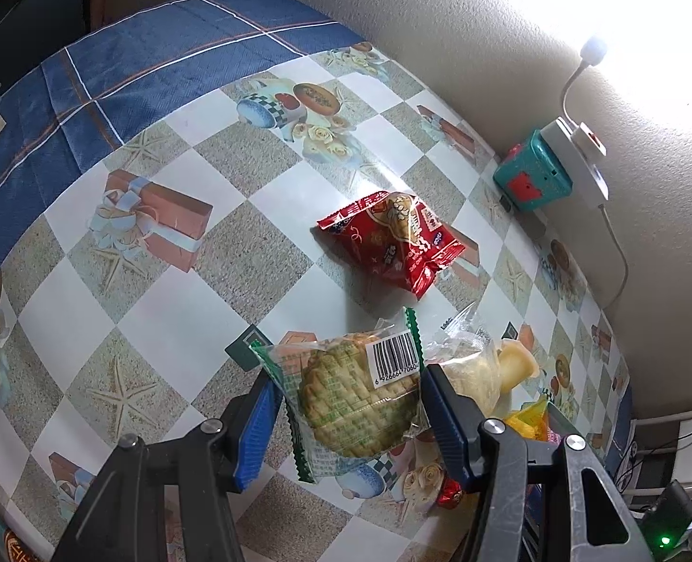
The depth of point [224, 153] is 19.8 cm.
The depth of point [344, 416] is 10.4 cm.
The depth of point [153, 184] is 17.0 cm.
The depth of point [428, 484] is 18.5 cm.
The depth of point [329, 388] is 10.6 cm.
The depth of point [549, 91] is 25.2 cm.
